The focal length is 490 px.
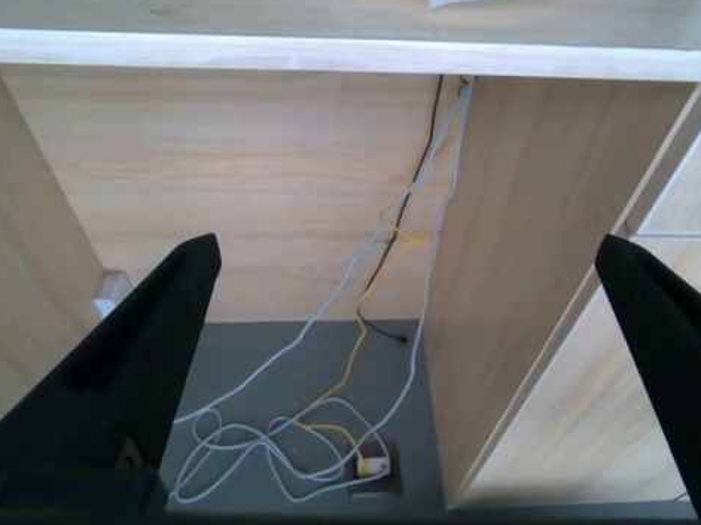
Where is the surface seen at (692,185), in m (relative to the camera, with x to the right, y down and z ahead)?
(0.229, -0.052, 0.323)

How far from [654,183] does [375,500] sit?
88.5cm

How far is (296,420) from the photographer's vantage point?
3.683 ft

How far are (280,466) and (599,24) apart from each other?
39.94 inches

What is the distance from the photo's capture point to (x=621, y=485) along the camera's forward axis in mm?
813

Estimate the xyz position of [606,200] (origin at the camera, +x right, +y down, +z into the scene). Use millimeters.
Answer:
(210, -51, 400)

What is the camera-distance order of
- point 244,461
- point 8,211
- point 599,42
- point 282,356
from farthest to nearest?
1. point 282,356
2. point 244,461
3. point 8,211
4. point 599,42

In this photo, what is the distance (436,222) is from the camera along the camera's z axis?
102.2 centimetres

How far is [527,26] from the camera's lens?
267 mm

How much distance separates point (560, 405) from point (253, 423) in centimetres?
73.6

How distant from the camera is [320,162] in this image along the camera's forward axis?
923 millimetres

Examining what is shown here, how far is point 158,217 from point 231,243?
6.05 inches

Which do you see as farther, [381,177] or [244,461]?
[244,461]

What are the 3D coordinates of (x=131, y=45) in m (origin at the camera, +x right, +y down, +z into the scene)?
(-0.101, -0.101, 0.242)

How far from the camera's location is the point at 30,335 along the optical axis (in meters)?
0.869

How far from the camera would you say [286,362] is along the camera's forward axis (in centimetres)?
121.2

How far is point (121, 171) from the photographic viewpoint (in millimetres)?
948

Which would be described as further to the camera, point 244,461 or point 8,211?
point 244,461

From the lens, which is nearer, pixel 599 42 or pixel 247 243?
pixel 599 42

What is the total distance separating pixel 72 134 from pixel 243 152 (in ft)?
0.944

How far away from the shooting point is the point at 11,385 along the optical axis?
82.8cm

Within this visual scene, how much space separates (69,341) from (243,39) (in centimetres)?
92.7

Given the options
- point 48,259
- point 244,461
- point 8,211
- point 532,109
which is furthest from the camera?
point 244,461
